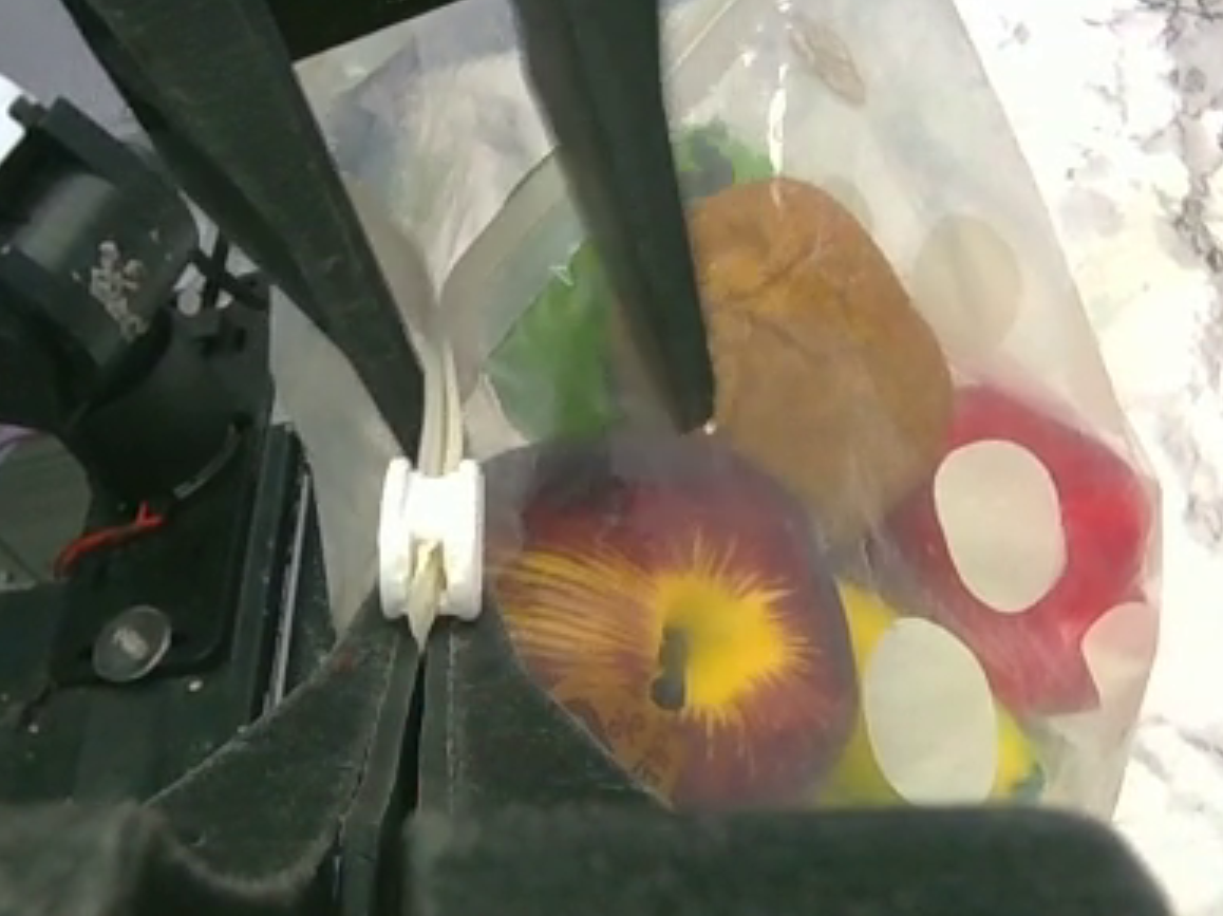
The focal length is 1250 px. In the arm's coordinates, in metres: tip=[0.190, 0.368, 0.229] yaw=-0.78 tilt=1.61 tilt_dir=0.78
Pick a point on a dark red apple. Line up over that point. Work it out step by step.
Dark red apple: pixel (663, 597)
Spot straight below the gripper: (436, 595)
Error right in the picture: about 0.023 m
Error up in the picture: about 0.012 m
Picture right, in the arm's axes = (cos(yaw), sin(yaw)) = (cos(-0.78), sin(-0.78)) = (0.711, -0.703)
Picture up, in the arm's axes = (-sin(yaw), cos(yaw)) = (0.703, 0.711)
Move = error right * picture right + error up * picture up = 0.023 * (0.711, -0.703) + 0.012 * (0.703, 0.711) = (0.025, -0.008) m
New position = tip + move = (0.190, 0.368) + (0.025, -0.008) = (0.215, 0.360) m
Length of the move = sqrt(0.025^2 + (-0.008)^2) = 0.026 m
Lined up to begin with (within 0.02 m)? 0.026 >= 0.02, so no
